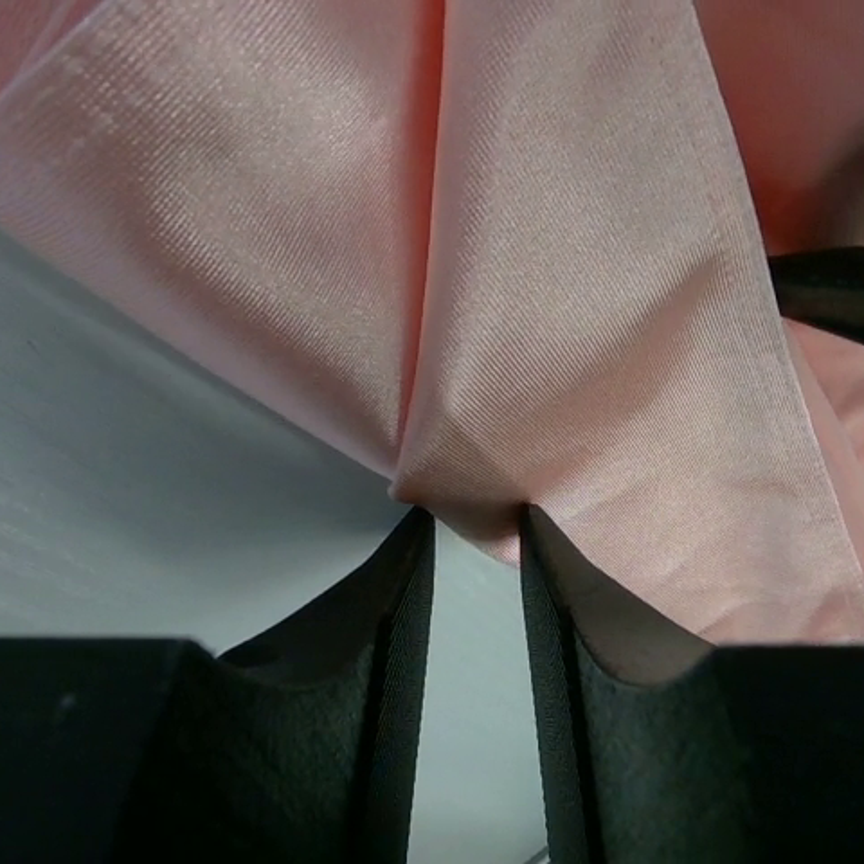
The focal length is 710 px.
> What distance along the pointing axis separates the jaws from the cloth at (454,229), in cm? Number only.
0.8
